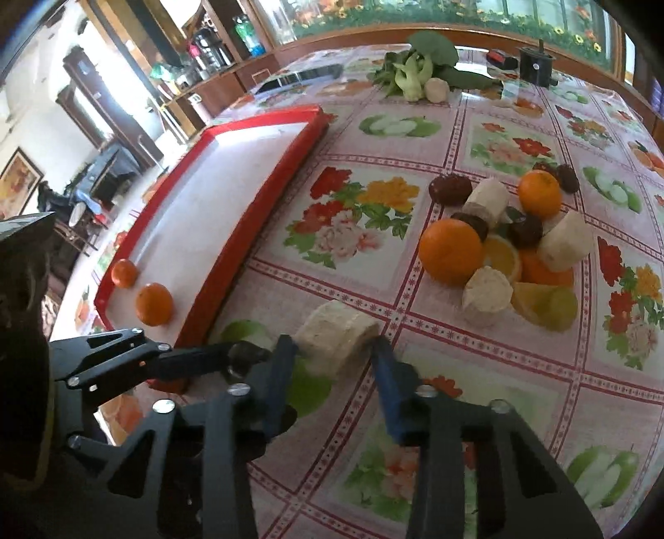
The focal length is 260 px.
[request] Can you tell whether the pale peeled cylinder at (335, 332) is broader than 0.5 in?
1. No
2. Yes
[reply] 2
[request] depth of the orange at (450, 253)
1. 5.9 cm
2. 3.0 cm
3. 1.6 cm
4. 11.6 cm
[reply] 4
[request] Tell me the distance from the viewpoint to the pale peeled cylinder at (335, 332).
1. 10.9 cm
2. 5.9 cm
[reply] 1
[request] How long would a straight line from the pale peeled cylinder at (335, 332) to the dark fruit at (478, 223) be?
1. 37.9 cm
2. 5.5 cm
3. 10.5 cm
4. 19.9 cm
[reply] 3
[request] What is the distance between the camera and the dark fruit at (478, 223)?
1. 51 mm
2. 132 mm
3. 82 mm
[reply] 2
